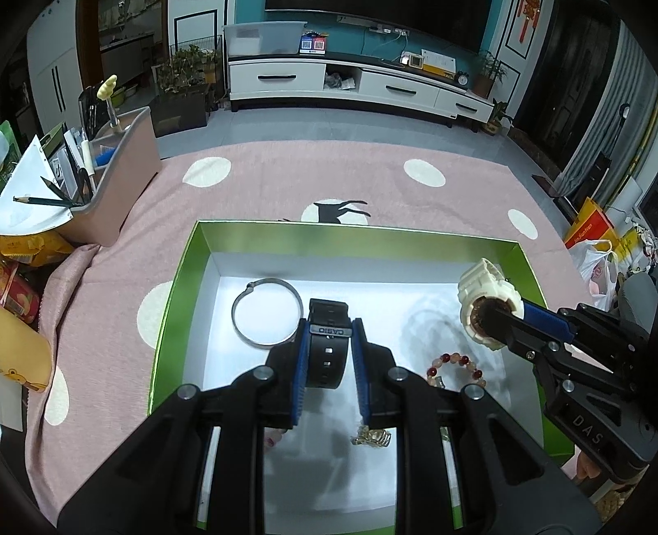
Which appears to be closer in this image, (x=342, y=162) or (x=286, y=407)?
(x=286, y=407)

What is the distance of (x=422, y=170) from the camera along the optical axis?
366 millimetres

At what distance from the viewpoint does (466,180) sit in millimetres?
373

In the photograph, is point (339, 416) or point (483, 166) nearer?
point (339, 416)

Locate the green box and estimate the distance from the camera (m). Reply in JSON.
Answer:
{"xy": [181, 296], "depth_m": 0.137}

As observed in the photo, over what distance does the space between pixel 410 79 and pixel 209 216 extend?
1.752 m

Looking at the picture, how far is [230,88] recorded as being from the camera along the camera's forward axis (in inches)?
48.96

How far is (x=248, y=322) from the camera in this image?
0.194m

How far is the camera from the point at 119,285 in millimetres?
194

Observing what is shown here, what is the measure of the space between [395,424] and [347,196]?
0.269 metres

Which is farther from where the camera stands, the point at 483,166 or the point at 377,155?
the point at 483,166

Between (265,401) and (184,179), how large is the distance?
0.324m

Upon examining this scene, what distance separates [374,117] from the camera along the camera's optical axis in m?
1.532

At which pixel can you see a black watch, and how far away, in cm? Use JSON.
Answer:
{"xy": [327, 350], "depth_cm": 11.3}

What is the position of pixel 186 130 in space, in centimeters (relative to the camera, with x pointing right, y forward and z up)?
(-88.2, 123.0, 80.7)

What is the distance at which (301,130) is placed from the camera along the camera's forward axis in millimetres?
1289

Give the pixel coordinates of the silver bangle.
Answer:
[265, 311]

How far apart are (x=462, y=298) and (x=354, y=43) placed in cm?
199.9

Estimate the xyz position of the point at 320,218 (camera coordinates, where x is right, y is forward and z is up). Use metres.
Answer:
(-0.009, 0.276, 0.046)

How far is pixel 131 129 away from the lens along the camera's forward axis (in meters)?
0.208
